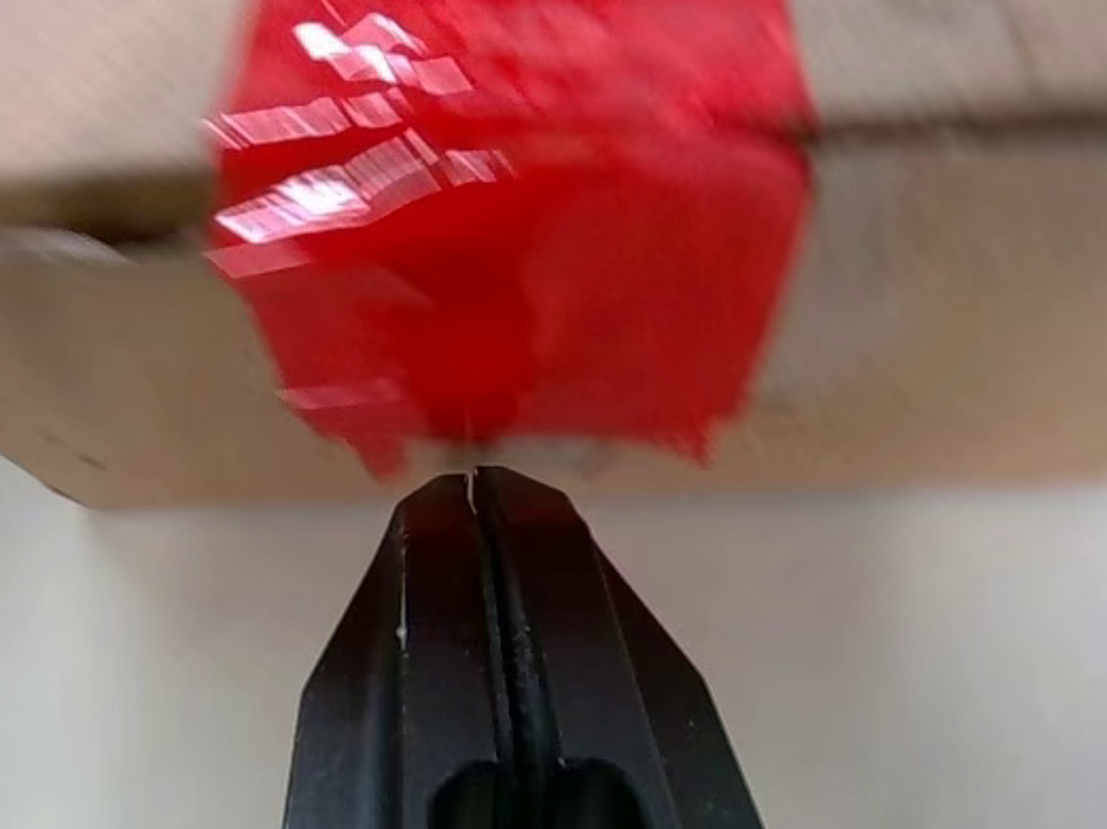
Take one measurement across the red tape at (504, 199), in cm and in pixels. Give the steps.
Real size ~ 4.2 cm
Edge pixels: (223, 199), (809, 199)
Apparent size = 809 - 223 = 586 px
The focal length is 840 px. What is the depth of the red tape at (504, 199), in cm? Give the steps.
Depth = focal length * real size / apparent size = 840 * 4.2 / 586 = 6.0 cm
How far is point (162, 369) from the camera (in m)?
0.08
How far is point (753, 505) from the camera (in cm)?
9.9
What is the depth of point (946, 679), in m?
0.09
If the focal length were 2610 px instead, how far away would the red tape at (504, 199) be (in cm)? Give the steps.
Depth = focal length * real size / apparent size = 2610 * 4.2 / 586 = 18.7 cm
